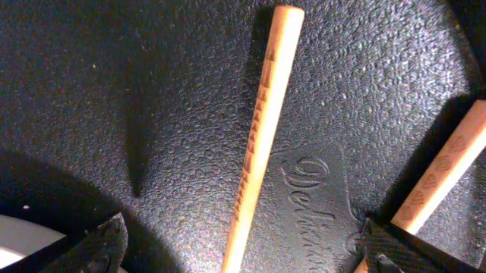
the chopsticks at (261,130) relative offset (hand frame) ... 1 cm right; 4 cm up; 0 cm back.
the round black tray at (114,90) lateral offset relative to the gripper ... 4 cm left.
sensor-to-round black tray at (114,90) distance ... 8 cm.
